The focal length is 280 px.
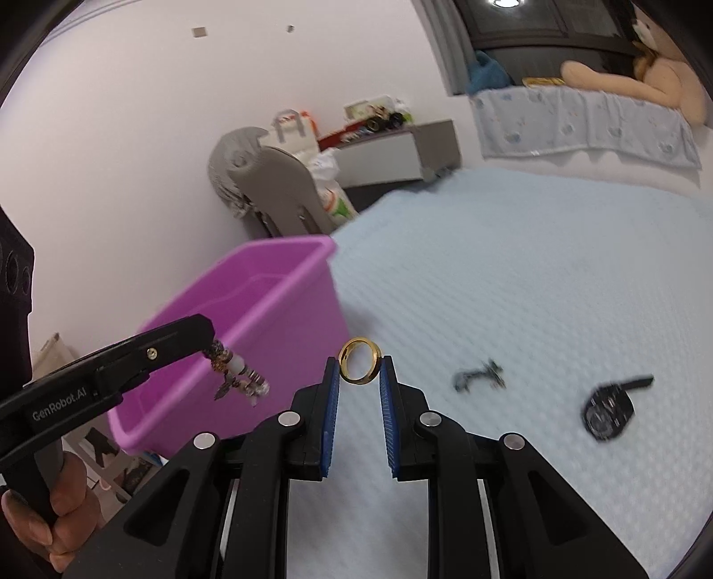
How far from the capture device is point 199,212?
3.963 feet

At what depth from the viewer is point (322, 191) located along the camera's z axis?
3.113ft

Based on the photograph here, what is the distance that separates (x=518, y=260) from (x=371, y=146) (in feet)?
2.442

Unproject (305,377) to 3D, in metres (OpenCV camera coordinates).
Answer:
(-0.069, 0.098, 0.347)

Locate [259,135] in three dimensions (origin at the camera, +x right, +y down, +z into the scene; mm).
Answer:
(-501, -858, 1137)

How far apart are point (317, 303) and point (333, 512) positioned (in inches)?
9.96

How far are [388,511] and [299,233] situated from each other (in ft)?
3.355

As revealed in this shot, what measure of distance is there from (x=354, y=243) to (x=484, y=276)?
39.1 centimetres

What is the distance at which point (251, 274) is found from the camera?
487mm

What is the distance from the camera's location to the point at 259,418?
0.286m

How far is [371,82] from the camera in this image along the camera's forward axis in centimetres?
108.9

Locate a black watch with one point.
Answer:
(611, 408)

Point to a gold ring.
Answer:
(359, 361)

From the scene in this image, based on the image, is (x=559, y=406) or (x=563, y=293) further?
(x=563, y=293)

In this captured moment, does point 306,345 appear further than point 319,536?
Yes

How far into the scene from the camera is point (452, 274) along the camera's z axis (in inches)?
20.16

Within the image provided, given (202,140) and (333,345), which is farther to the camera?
(202,140)

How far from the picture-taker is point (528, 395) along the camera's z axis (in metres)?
0.272

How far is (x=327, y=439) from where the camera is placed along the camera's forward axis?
77mm
